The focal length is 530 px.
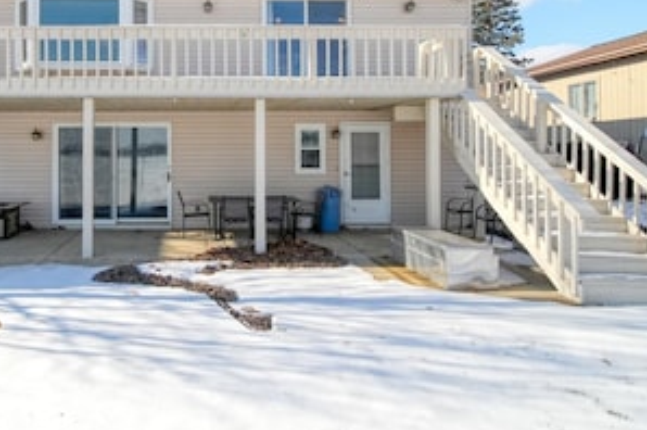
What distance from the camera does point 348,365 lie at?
14.4ft

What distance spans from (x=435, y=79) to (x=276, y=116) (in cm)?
322

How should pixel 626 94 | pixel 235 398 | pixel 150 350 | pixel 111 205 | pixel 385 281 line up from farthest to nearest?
pixel 626 94 > pixel 111 205 > pixel 385 281 > pixel 150 350 > pixel 235 398

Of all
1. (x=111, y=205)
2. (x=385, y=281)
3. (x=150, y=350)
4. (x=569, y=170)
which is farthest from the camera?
(x=111, y=205)

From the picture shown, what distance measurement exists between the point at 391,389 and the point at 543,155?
218 inches

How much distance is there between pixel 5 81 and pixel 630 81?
53.1 ft

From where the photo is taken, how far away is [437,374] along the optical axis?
439cm

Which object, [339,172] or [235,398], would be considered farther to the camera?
[339,172]

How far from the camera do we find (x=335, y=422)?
3.53 meters

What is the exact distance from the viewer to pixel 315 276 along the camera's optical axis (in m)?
7.05

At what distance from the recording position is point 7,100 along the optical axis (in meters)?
7.74

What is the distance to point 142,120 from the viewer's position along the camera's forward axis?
983 centimetres

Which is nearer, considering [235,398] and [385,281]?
[235,398]

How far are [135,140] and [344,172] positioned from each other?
423cm

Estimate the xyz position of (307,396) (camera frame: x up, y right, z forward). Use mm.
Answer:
(-1194, -166, 3830)

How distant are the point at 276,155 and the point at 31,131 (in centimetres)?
496

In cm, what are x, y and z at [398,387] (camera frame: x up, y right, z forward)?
(-116, 44, 409)

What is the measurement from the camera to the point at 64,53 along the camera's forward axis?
28.3 feet

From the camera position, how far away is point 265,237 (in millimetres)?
9032

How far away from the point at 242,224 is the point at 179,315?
15.9 ft

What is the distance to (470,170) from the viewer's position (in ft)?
27.7

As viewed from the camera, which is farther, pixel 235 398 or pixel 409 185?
pixel 409 185

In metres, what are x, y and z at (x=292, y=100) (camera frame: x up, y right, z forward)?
(1.94, -0.59, 8.91)
